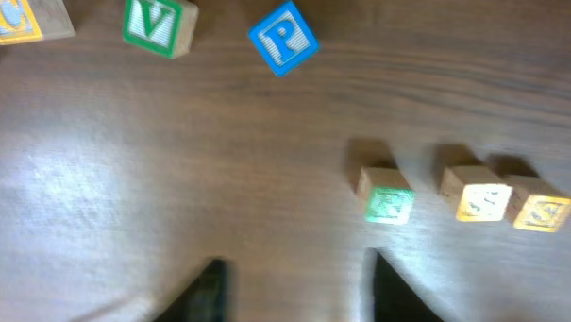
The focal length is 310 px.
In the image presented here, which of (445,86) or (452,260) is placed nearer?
(445,86)

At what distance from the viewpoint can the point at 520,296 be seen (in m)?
0.295

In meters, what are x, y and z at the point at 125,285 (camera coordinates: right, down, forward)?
(-0.161, 0.125, 0.305)

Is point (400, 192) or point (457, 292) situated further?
point (457, 292)

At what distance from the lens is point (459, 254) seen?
27.3 cm

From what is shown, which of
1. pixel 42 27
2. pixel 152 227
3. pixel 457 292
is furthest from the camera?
pixel 457 292

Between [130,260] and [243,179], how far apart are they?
0.145 m

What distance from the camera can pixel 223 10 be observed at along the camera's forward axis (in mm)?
192

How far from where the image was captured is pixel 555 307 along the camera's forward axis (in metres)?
0.300

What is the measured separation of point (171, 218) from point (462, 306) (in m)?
0.297

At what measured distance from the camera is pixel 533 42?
19.4cm

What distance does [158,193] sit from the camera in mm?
255

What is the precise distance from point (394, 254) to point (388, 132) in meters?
0.120

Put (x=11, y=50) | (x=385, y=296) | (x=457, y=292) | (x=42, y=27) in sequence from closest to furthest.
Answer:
1. (x=385, y=296)
2. (x=42, y=27)
3. (x=11, y=50)
4. (x=457, y=292)

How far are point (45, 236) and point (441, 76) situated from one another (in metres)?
0.356

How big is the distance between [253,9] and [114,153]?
5.96 inches

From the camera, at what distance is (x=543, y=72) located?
20.1cm

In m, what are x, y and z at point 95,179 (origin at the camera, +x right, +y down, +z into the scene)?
(-0.156, 0.015, 0.251)

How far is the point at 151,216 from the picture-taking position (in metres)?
0.265

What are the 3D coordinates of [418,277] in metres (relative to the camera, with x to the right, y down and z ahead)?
(0.127, 0.110, 0.288)

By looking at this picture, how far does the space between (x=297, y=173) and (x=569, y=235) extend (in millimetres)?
243

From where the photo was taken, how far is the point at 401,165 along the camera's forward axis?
235 mm

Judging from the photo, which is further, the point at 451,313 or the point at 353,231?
the point at 451,313
